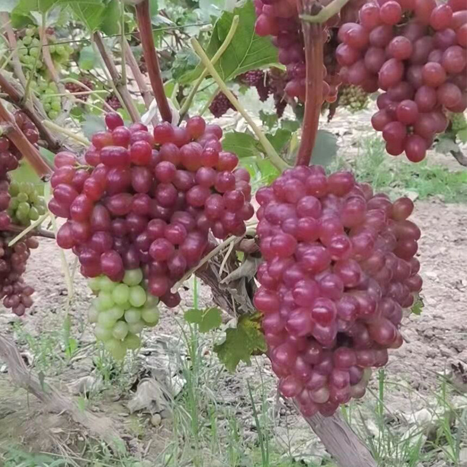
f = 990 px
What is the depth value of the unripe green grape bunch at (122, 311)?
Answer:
Somewhere near 78 cm.
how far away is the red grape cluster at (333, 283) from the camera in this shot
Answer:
Roughly 68 cm from the viewpoint.
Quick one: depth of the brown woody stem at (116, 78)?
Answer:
Maybe 114 cm.
